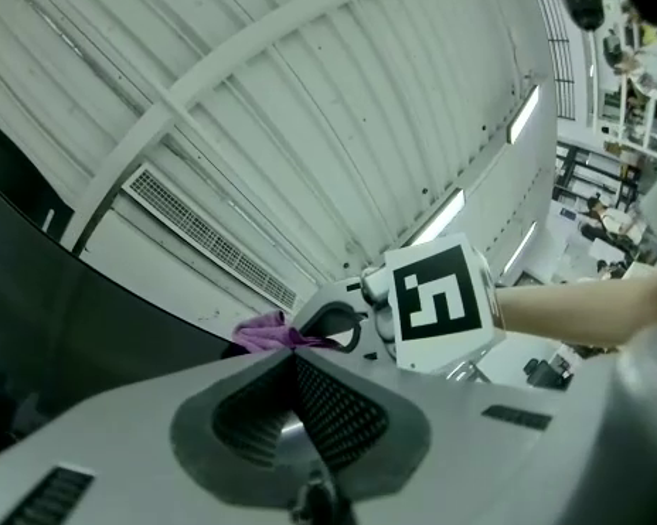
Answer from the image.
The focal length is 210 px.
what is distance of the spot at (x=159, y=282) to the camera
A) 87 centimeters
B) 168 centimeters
A) 87 centimeters

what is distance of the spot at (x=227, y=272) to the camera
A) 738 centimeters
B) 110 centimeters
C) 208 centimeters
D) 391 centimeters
B) 110 centimeters

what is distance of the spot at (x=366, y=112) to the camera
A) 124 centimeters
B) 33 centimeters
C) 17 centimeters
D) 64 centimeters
A) 124 centimeters

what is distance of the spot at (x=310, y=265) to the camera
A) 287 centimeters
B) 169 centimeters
B) 169 centimeters

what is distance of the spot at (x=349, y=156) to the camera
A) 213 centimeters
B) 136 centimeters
B) 136 centimeters

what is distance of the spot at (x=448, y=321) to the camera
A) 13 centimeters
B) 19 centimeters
A) 13 centimeters

